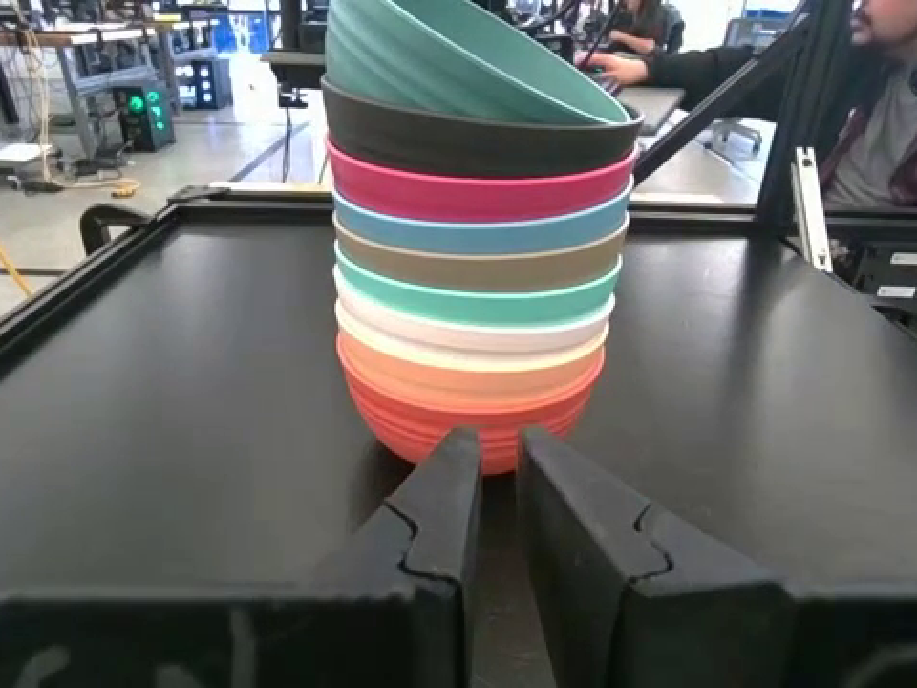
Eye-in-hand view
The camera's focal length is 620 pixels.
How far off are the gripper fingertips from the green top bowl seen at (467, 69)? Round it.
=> Looks like 16 cm.
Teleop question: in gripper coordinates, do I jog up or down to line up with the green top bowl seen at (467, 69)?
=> Shift up.
